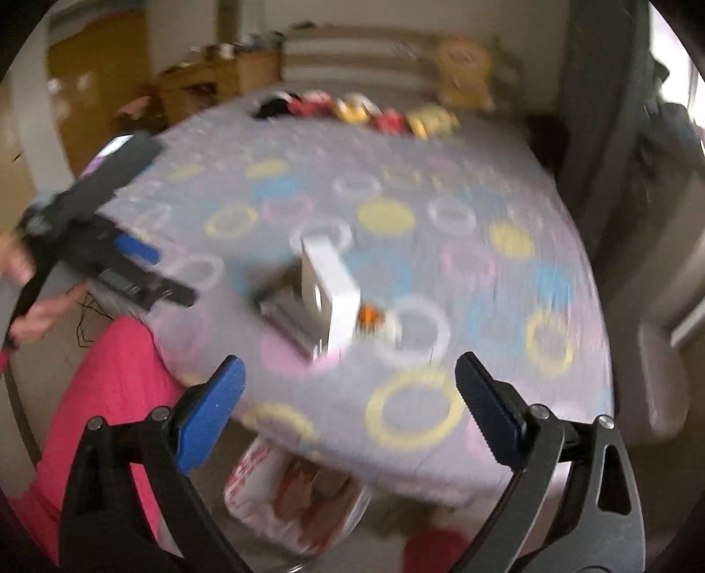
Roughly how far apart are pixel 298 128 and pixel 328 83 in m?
1.196

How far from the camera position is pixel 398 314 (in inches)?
14.41

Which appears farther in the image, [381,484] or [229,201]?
[229,201]

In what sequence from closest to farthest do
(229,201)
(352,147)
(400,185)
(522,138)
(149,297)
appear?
(149,297) < (229,201) < (400,185) < (352,147) < (522,138)

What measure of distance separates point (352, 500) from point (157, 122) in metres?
3.183

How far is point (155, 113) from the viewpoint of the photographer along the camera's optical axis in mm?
1812

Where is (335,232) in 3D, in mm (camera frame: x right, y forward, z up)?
(-32, 475, 90)

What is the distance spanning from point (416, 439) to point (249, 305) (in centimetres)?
27.7

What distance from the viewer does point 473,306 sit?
378 millimetres

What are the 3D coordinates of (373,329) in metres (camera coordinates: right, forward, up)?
(0.025, 0.336, -0.057)

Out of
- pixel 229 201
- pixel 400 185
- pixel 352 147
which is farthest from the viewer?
pixel 352 147

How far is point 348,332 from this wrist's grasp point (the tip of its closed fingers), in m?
0.177

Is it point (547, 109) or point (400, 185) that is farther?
point (547, 109)

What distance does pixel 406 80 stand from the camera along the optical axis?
1468 millimetres

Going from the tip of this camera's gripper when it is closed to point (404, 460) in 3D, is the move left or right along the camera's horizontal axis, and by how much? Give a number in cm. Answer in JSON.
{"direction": "right", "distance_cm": 5.3}

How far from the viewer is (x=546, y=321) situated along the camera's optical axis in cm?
35.9

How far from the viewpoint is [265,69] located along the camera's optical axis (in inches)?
61.88

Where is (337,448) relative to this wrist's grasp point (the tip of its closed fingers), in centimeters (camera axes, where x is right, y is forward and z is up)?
(-1.8, 12.5, -14.0)

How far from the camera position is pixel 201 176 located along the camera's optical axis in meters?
0.625

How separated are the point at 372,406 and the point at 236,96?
2.202 meters

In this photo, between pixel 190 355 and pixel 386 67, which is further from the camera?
pixel 386 67

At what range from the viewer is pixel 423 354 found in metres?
0.327

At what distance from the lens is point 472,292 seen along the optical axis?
0.397 m

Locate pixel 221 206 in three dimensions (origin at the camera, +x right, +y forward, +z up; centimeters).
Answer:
(-28.5, 52.3, 16.6)

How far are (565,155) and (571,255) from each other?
1.076 m

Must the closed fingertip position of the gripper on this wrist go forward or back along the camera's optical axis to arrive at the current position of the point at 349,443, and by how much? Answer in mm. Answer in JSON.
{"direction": "forward", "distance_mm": 127}

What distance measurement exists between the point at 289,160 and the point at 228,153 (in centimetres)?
23.7
